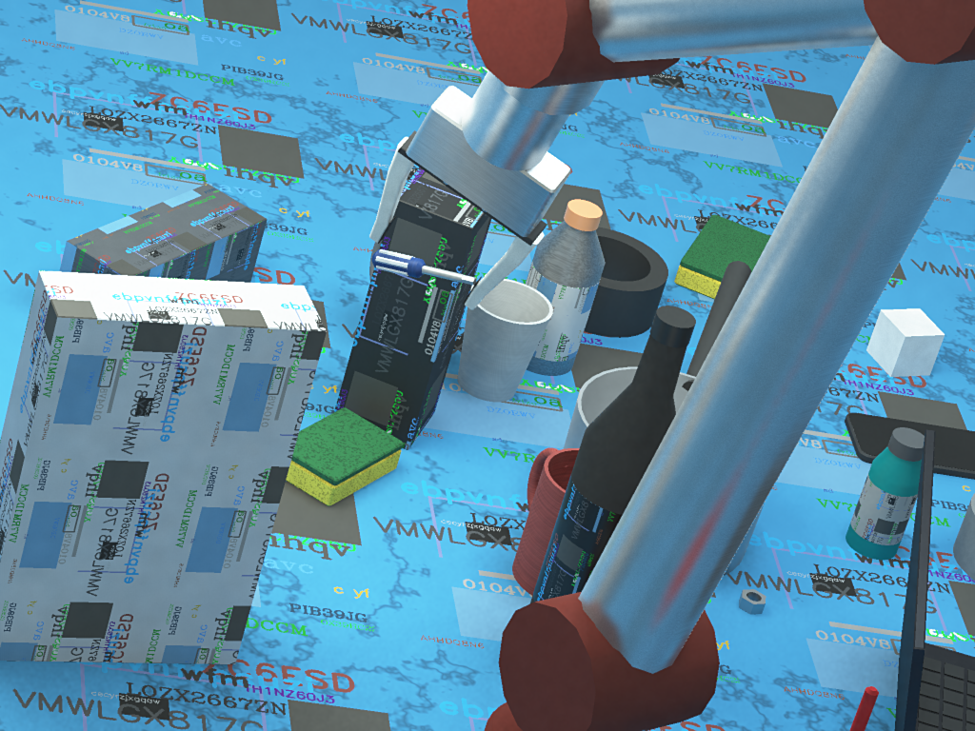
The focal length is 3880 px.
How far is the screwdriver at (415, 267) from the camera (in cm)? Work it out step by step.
Physical span ≈ 8.3 cm
Edge pixels: (372, 257), (476, 281)
Span in the image = √((476 - 372)² + (281 - 257)²) = 107 px
Depth = focal length × physical span / span in the image = 3880 × 8.3 / 107 = 301.0 cm
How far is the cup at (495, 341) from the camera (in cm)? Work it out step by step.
Physical span ≈ 10.4 cm
Edge pixels: (470, 394), (523, 283)
Span in the image = √((523 - 470)² + (394 - 283)²) = 123 px
Depth = focal length × physical span / span in the image = 3880 × 10.4 / 123 = 328.1 cm
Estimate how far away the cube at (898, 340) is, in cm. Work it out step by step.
Physical span ≈ 6.1 cm
Edge pixels: (873, 331), (937, 354)
Span in the image = √((937 - 873)² + (354 - 331)²) = 68 px
Depth = focal length × physical span / span in the image = 3880 × 6.1 / 68 = 348.1 cm
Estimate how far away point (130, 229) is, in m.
3.19
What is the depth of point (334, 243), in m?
3.41
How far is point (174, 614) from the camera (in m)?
2.79
